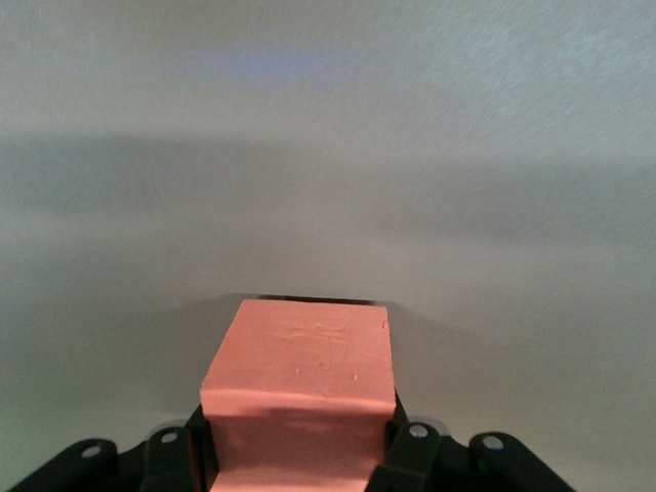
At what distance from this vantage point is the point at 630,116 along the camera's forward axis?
0.490ft

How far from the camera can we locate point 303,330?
0.15 meters

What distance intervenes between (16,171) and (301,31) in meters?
0.14

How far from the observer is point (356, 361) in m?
0.13

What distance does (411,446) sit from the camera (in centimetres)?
10.6

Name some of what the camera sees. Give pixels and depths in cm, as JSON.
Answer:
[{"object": "orange block", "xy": [299, 373], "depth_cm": 12.6}]

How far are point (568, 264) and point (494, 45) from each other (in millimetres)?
96

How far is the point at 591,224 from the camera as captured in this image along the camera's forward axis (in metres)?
0.16

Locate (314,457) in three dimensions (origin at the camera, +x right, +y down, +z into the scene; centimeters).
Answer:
(-0.5, 6.6, 12.4)

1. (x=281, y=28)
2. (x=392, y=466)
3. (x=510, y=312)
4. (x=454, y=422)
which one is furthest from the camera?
(x=454, y=422)

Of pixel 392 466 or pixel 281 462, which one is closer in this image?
pixel 392 466

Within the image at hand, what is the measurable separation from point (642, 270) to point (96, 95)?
0.24 m

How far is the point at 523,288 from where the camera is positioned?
0.573 ft

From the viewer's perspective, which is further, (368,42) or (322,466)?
(368,42)

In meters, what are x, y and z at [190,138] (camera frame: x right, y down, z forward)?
(-0.057, -0.044, 0.161)

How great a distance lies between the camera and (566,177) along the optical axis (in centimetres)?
15.8

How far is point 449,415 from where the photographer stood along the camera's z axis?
199 millimetres

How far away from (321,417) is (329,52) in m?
0.13
